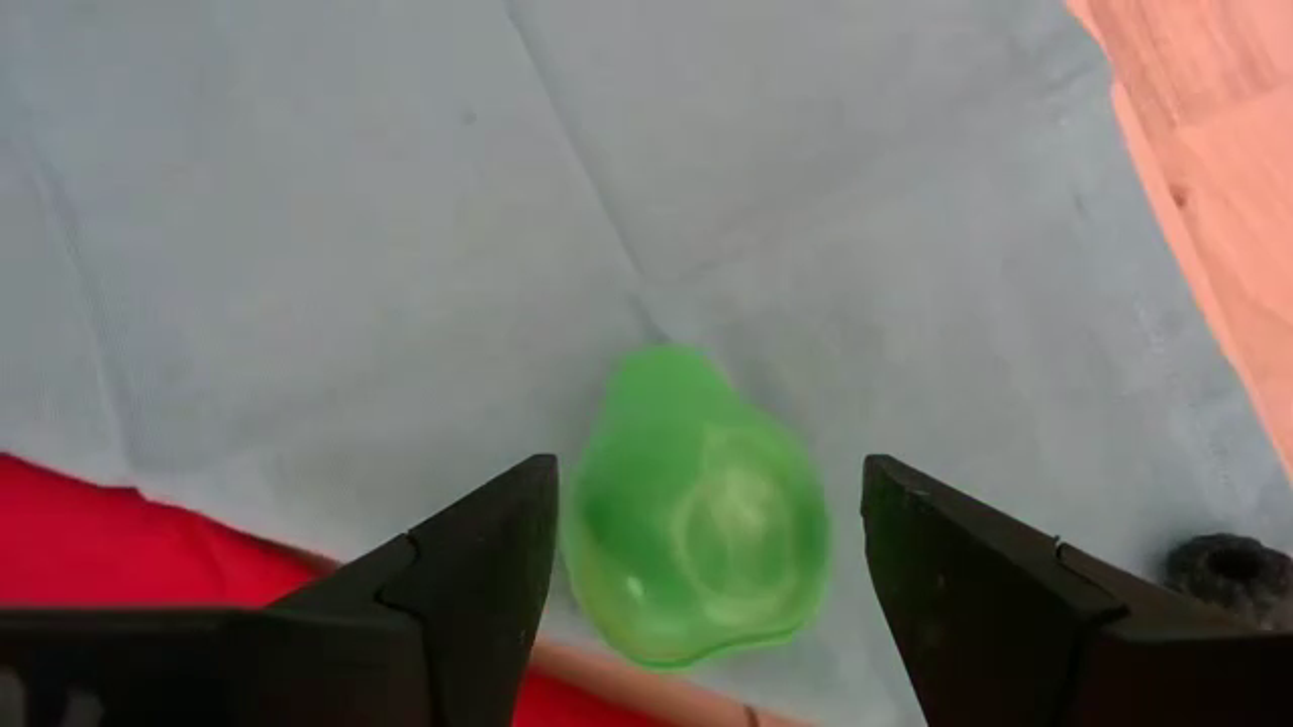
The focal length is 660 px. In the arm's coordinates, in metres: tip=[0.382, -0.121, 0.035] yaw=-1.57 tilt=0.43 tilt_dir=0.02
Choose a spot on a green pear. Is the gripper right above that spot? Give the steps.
Green pear: pixel (695, 530)
Spot straight below the gripper: (713, 485)
Offset right in the image ≈ -0.003 m
Offset up in the image ≈ -0.006 m
Image right, in the arm's axes = (cos(yaw), sin(yaw)) = (cos(-1.57), sin(-1.57)) = (0.001, -1.000)
Image up, in the arm's axes = (-sin(yaw), cos(yaw)) = (1.000, 0.001)
Move = offset right × image right + offset up × image up = -0.003 × (0.001, -1.000) + (-0.006) × (1.000, 0.001) = (-0.006, 0.003) m
Goal = tip + move = (0.382, -0.121) + (-0.006, 0.003) = (0.376, -0.118) m
Length of the move = √((-0.006)² + 0.003²) = 0.007 m
Lined up (within 0.02 m)? 0.007 < 0.02, so yes
